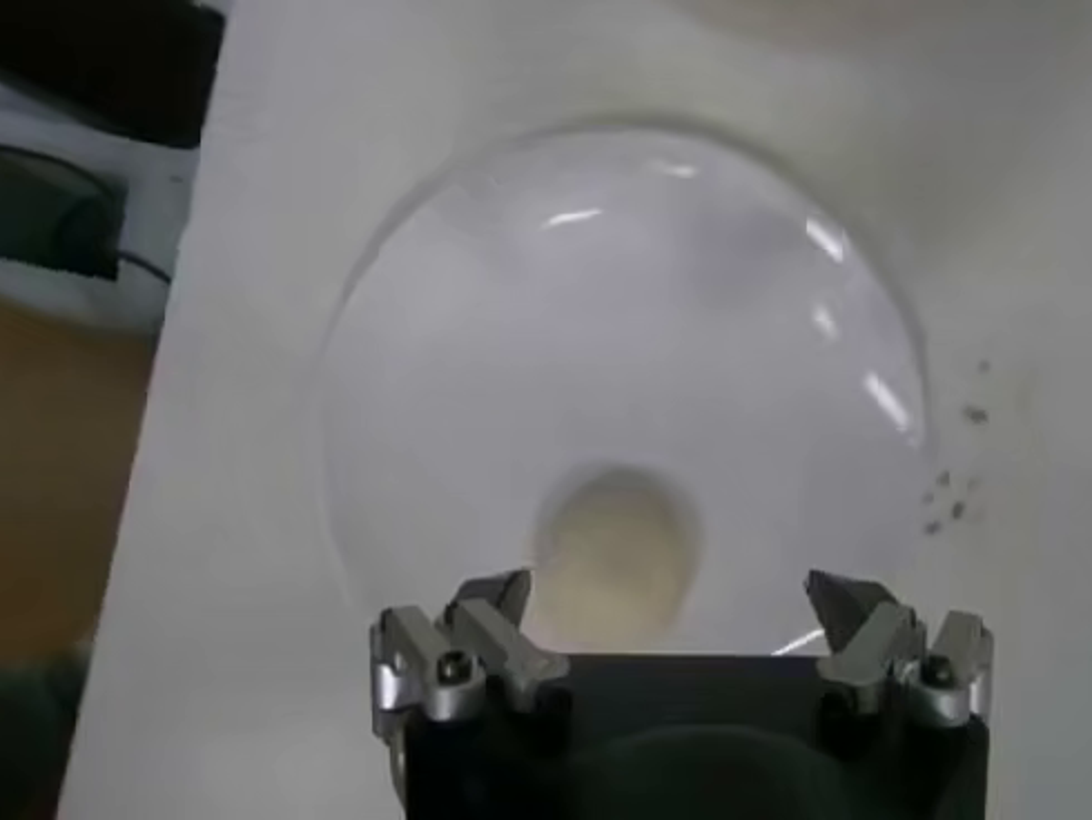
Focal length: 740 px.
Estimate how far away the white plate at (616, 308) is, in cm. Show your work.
Real size ≈ 31.1 cm
Edges: (321, 383), (921, 395)
Size in pixels = √((921 − 321)² + (395 − 383)²) = 600 px
Depth = focal length × real size / size in pixels = 740 × 31.1 / 600 = 38.4 cm
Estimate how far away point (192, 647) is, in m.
0.363
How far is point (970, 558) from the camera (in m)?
0.412
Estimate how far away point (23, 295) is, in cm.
88.4
